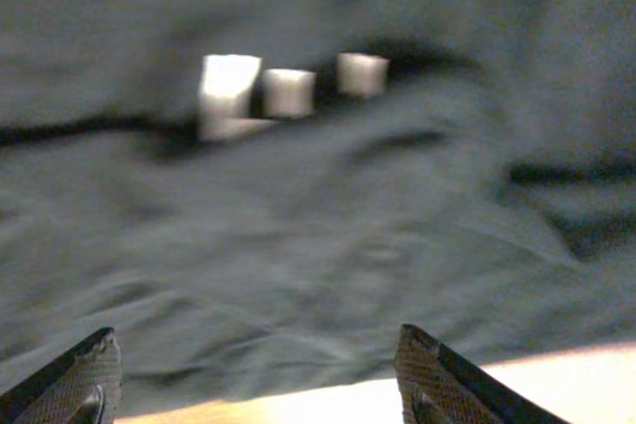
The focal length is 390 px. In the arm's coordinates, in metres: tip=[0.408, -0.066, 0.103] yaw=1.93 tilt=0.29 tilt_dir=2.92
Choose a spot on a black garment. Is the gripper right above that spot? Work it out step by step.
Black garment: at (431, 207)
Where the gripper would land: (225, 227)
Error right in the picture ~ 0.118 m
Error up in the picture ~ 0.008 m
Picture right, in the arm's axes = (cos(yaw), sin(yaw)) = (cos(1.93), sin(1.93)) = (-0.352, 0.936)
Picture up, in the arm's axes = (-sin(yaw), cos(yaw)) = (-0.936, -0.352)
Move = error right * picture right + error up * picture up = 0.118 * (-0.352, 0.936) + 0.008 * (-0.936, -0.352) = (-0.049, 0.108) m
Goal = tip + move = (0.408, -0.066) + (-0.049, 0.108) = (0.359, 0.042) m
Distance to move = sqrt((-0.049)**2 + 0.108**2) = 0.119 m
Lined up (within 0.02 m)? 0.119 >= 0.02, so no
